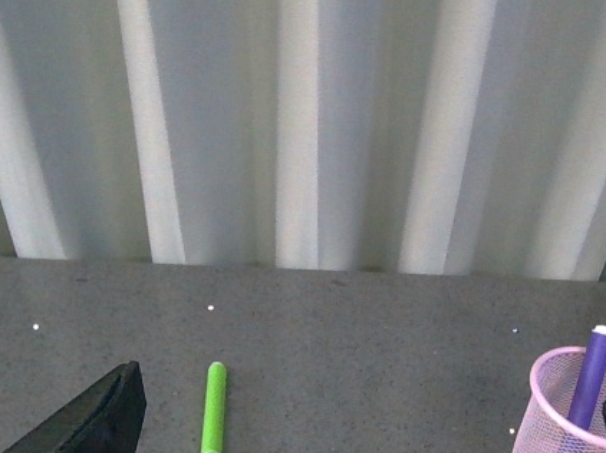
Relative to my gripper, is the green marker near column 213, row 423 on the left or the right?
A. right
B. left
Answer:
B
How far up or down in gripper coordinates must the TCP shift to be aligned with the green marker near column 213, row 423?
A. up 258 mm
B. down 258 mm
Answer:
B
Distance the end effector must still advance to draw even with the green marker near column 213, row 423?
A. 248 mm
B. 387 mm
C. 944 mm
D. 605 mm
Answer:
A
